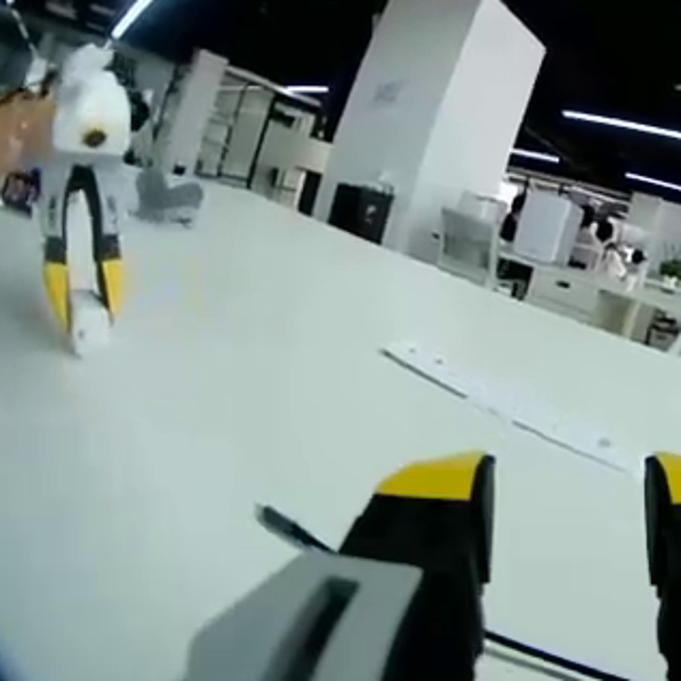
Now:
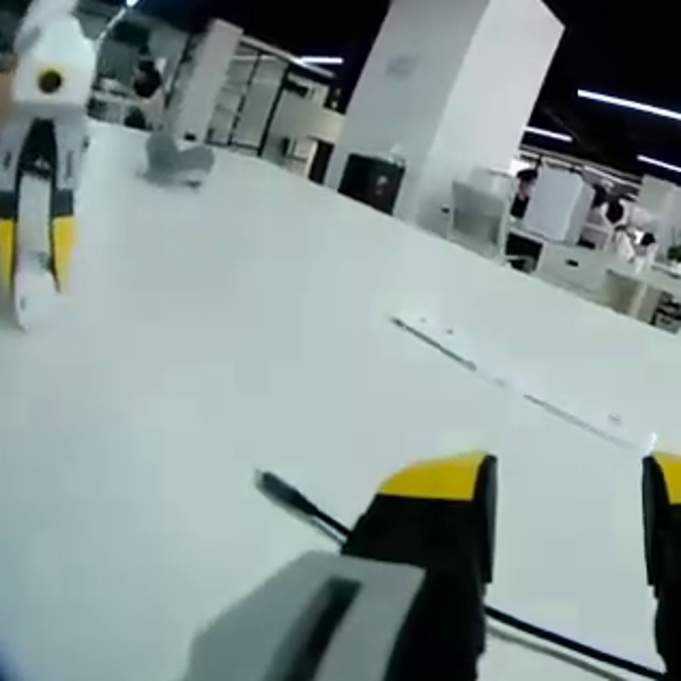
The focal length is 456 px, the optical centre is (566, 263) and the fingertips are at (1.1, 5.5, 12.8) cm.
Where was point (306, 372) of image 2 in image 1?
[299, 407]
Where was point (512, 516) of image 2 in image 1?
[508, 531]
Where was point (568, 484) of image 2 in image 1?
[560, 507]
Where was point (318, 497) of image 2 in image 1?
[316, 529]
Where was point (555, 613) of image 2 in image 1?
[551, 632]
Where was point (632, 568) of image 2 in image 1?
[626, 587]
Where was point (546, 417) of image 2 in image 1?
[537, 443]
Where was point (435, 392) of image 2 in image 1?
[425, 419]
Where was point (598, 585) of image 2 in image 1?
[593, 605]
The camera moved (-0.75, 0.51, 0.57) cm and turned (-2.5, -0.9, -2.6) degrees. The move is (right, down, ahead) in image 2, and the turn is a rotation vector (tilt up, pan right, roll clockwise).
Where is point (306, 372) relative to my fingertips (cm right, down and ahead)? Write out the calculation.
Same point in image 1: (299, 407)
Lens distortion: too large to triangulate
Depth ≈ 28.7 cm
Right of the camera ≈ -19.1 cm
Down from the camera ≈ 8.0 cm
Offset = (right, down, depth) - fingertips = (-19.1, 8.0, 28.7) - (1.1, 5.5, 12.8) = (-20.2, 2.5, 15.9) cm
Is that point where the fingertips would close? no
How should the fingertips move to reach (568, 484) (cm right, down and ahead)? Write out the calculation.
Same point in image 1: (560, 507)
Lens distortion: too large to triangulate
Depth ≈ 27.9 cm
Right of the camera ≈ 0.1 cm
Down from the camera ≈ 14.8 cm
Offset = (right, down, depth) - fingertips = (0.1, 14.8, 27.9) - (1.1, 5.5, 12.8) = (-1.0, 9.3, 15.1) cm
Is that point where the fingertips would close? no
